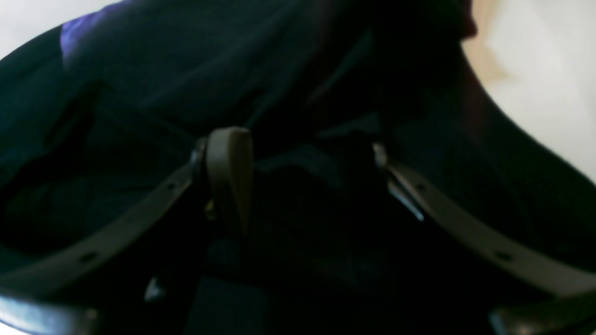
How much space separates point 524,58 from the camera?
0.418ft

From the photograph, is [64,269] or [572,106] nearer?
[64,269]

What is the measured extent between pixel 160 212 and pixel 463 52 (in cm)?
14.9

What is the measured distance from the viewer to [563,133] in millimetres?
113

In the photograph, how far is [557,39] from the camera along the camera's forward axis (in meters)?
0.13

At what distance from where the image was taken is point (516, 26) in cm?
13.4

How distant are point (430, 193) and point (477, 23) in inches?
4.77

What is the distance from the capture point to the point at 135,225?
64 millimetres

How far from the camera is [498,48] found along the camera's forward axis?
0.13m

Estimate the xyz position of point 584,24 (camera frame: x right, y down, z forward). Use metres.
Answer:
(0.146, -0.073, 0.127)

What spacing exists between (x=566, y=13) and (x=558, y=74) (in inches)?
1.54

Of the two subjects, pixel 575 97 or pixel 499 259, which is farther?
pixel 575 97

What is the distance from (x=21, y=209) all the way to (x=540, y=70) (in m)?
0.28

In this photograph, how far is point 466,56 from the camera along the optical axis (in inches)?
4.95

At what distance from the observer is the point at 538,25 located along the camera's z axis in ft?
0.43

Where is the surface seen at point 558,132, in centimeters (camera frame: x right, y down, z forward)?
(11.7, -1.6, 11.4)

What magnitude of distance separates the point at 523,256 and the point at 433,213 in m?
0.02

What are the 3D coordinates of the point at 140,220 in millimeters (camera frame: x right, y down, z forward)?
(-41, 14, 66)

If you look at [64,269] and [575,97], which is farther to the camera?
[575,97]

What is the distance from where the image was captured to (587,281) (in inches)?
1.78
